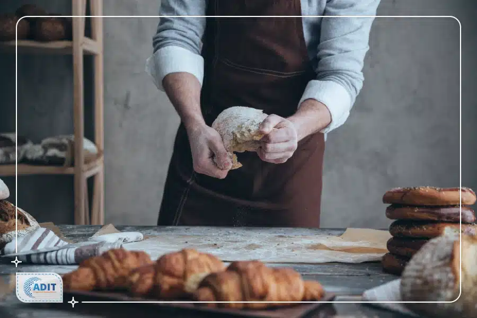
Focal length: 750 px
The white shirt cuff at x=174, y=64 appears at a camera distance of 1.81 m.
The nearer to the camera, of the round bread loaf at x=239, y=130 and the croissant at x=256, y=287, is the croissant.
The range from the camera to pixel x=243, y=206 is 1.82 m.
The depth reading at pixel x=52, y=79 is 1.86 m.
